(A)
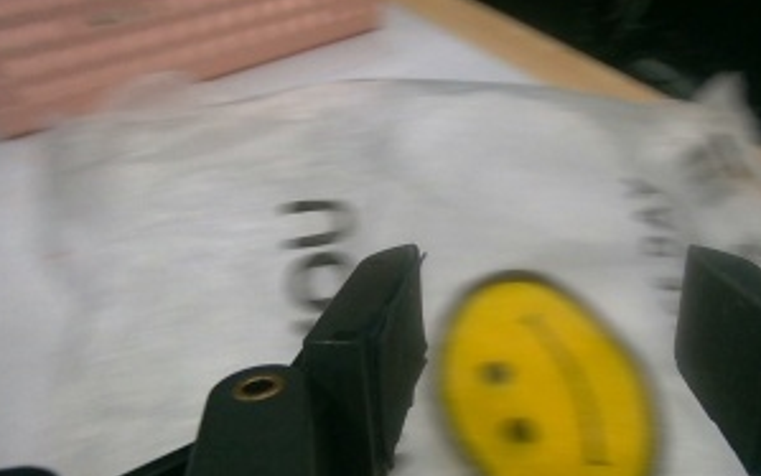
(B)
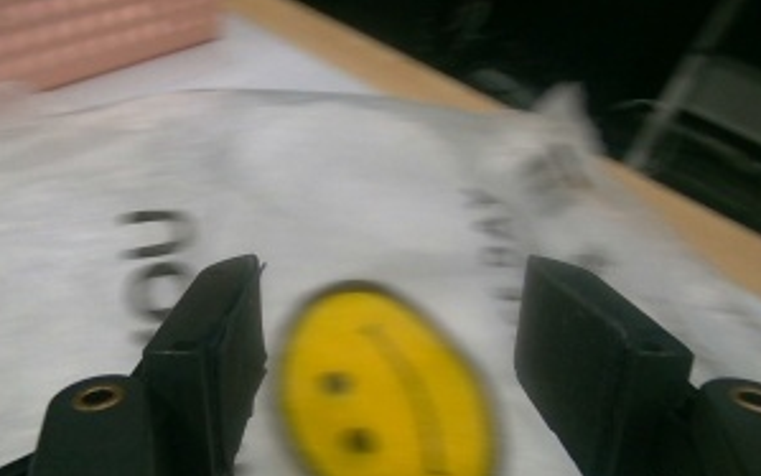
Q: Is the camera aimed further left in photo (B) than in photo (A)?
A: no
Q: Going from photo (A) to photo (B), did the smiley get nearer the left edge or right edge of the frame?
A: left edge
